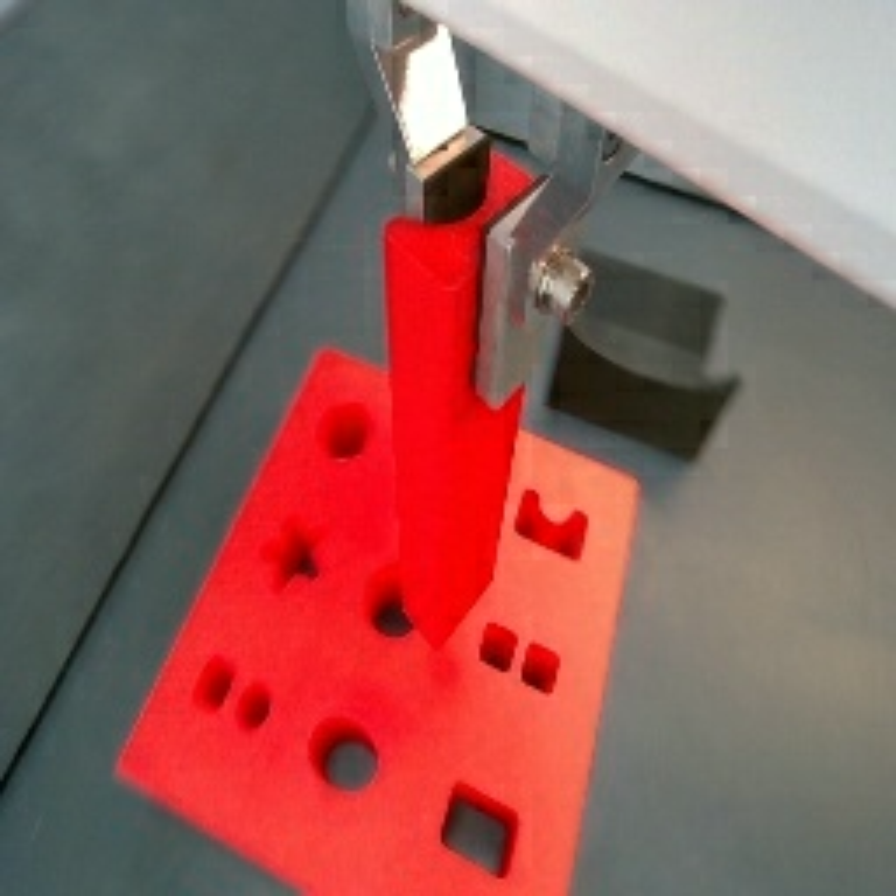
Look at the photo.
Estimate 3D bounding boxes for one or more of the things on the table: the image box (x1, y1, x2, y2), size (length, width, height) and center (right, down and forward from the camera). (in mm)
black plastic part: [550, 256, 738, 458], [113, 107, 62], [150, -62, 426] mm

